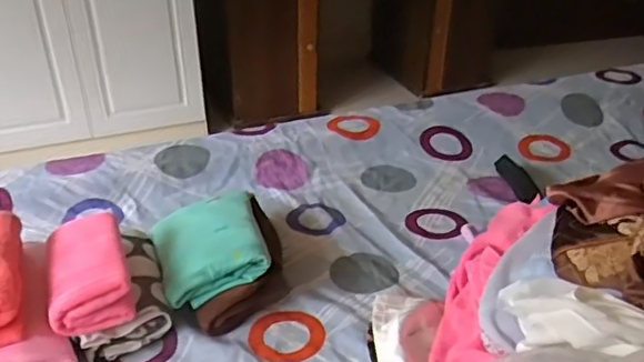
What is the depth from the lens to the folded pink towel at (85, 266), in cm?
77.3
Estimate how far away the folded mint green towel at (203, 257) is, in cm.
87.7
